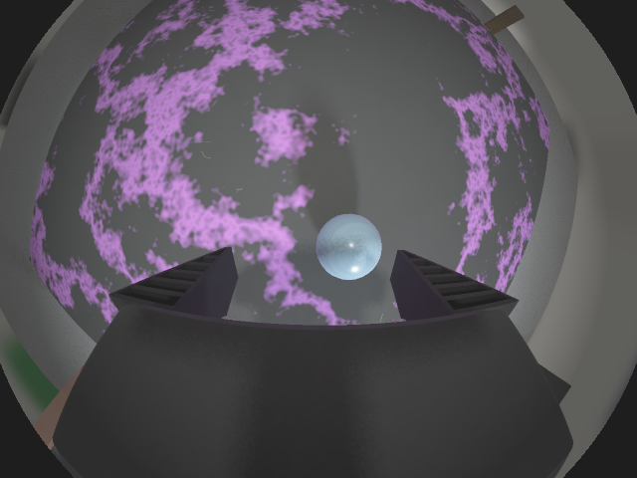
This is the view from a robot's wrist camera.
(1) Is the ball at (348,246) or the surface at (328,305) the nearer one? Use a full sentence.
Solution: Of the ball at (348,246) and the surface at (328,305), the lower depth value goes to the ball at (348,246).
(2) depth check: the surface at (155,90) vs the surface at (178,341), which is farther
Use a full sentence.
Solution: Comparing the surface at (155,90) with the surface at (178,341), the object at greater depth is the surface at (155,90).
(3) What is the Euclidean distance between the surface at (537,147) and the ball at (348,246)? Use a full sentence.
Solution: Measured in 3D, the distance from the surface at (537,147) to the ball at (348,246) is 52.9 centimeters.
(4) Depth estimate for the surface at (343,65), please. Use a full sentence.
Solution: The distance from the camera to the surface at (343,65) is 17.8 centimeters.
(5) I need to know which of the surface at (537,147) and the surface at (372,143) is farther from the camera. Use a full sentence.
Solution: Of the surface at (537,147) and the surface at (372,143), the more remote from the camera is the surface at (537,147).
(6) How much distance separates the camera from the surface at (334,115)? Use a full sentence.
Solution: The photo places the surface at (334,115) at a depth of 18.8 centimeters.
